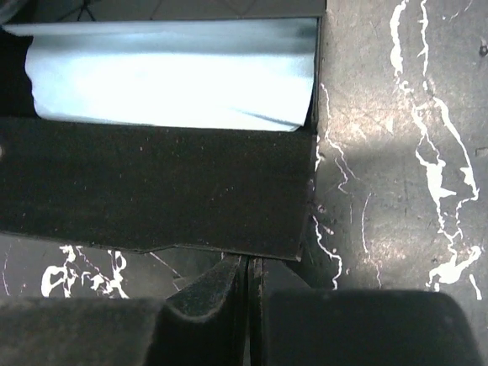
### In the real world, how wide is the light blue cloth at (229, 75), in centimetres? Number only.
4

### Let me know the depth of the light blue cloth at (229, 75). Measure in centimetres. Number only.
14

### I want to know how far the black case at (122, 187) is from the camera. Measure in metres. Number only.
0.16

